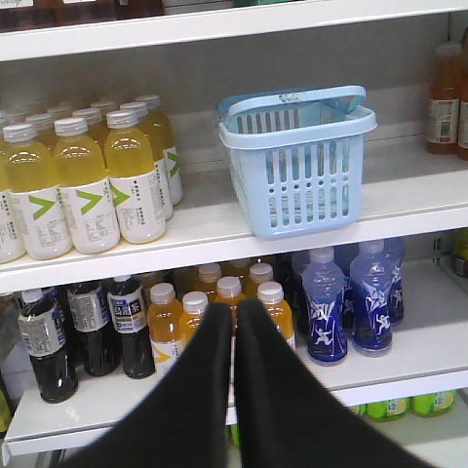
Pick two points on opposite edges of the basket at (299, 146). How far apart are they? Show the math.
Actual span ≈ 18.8 cm
Opposite edges: (294, 91), (308, 232)
Apparent span = √((308 - 294)² + (232 - 91)²) = 142 px
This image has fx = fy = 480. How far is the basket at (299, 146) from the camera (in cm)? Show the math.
Depth = focal length × actual span / apparent span = 480 × 18.8 / 142 = 63.5 cm
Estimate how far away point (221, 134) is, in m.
0.630
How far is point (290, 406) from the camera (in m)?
0.073
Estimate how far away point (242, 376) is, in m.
0.098
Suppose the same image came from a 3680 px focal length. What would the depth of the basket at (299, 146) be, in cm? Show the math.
Depth = focal length × actual span / apparent span = 3680 × 18.8 / 142 = 487.2 cm
